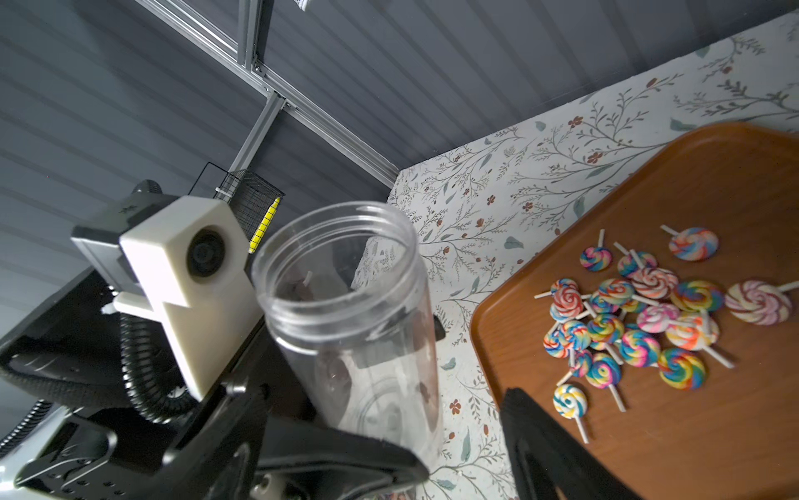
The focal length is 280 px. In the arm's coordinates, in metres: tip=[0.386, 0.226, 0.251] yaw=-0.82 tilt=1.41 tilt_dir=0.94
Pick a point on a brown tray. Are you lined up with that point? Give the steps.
Brown tray: pixel (708, 441)
Spot straight below the gripper: (418, 416)
Offset right in the image ≈ 0.051 m
Offset up in the image ≈ 0.022 m (measured parallel to the ground, though from here the point appears below the landing spot)
Image right, in the arm's axes = (cos(yaw), sin(yaw)) = (cos(-0.82), sin(-0.82)) = (0.682, -0.731)
Image up, in the arm's axes = (-sin(yaw), cos(yaw)) = (0.731, 0.682)
Move = offset right · image right + offset up · image up = 0.051 · (0.682, -0.731) + 0.022 · (0.731, 0.682) = (0.051, -0.022) m
New position = tip + move = (0.386, 0.226) + (0.051, -0.022) = (0.437, 0.204) m
Distance to move = √(0.051² + (-0.022)²) = 0.056 m
Lined up (within 0.02 m)? 0.056 ≥ 0.02, so no
